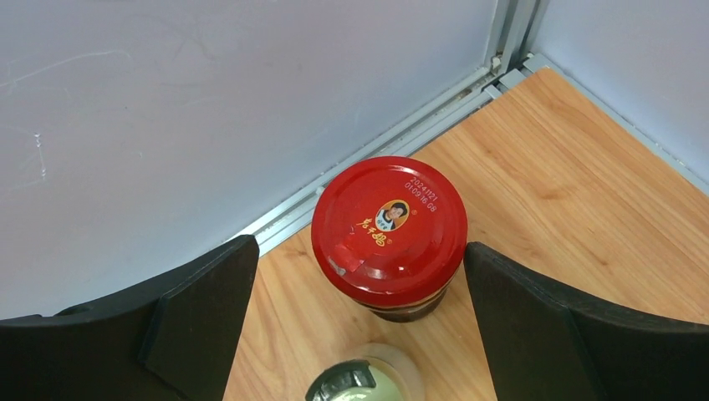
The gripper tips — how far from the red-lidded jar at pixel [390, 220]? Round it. roughly 2 centimeters
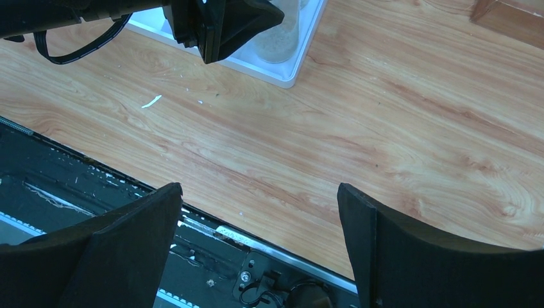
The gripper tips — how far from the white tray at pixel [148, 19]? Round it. roughly 36 centimeters
